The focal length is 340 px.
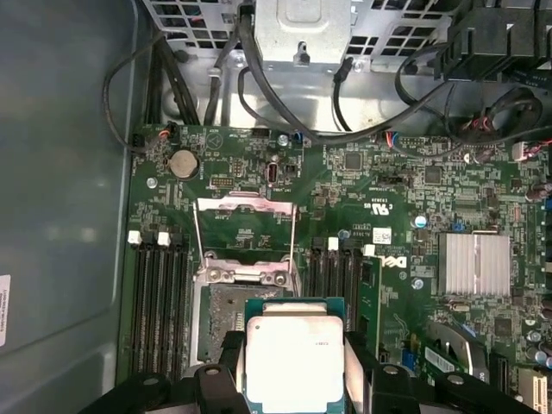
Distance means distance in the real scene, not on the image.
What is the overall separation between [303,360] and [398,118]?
0.172 meters

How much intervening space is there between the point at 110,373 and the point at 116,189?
0.427ft

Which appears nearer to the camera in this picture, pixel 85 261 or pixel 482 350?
pixel 482 350

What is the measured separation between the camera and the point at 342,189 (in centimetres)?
24.8

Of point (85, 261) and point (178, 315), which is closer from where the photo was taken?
point (85, 261)

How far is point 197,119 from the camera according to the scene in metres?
0.265

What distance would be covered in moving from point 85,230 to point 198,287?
0.272 ft

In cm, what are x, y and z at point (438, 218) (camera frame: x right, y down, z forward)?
(11.8, 0.6, 24.5)

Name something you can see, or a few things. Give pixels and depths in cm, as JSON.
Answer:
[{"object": "chip", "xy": [294, 360], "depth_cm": 15.0}, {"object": "green board", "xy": [388, 185], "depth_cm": 24.7}, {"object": "cover", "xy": [246, 200], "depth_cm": 24.7}]

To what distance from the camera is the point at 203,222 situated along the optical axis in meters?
0.248

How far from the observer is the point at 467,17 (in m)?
0.182

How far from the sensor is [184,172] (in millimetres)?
244

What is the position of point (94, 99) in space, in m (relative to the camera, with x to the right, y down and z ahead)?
(-0.107, -0.067, 0.203)

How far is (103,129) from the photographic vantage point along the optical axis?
0.709ft

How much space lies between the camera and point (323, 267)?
0.241 metres

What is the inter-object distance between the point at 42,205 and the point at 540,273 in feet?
1.030

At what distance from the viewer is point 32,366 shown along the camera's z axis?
16.2cm

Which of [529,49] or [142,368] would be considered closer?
[529,49]
